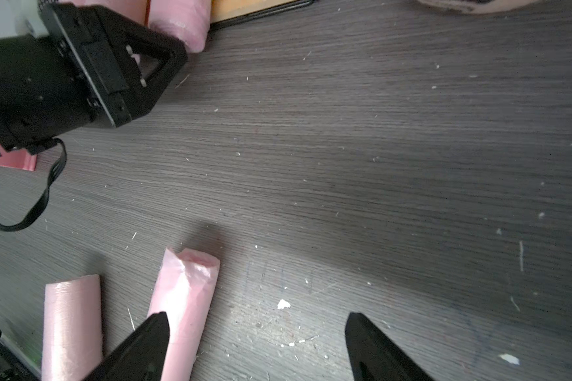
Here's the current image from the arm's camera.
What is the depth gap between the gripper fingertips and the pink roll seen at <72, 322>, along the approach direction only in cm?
~8.9 centimeters
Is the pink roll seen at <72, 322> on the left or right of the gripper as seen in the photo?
left
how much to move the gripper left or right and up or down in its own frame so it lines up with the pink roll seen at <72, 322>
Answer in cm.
left by 20.0 centimeters, down by 12.6 centimeters
